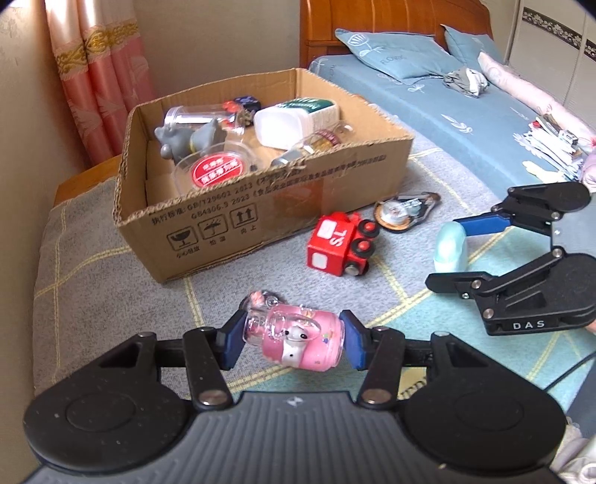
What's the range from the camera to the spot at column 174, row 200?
Roughly 6.5 in.
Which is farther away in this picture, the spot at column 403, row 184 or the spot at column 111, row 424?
The spot at column 403, row 184.
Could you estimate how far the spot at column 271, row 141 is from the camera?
Roughly 11.4 in.
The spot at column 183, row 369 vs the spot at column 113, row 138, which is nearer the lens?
The spot at column 183, row 369.
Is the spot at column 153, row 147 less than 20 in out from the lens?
Yep.
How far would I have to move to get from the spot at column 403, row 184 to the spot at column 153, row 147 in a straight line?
Roughly 12.6 in.
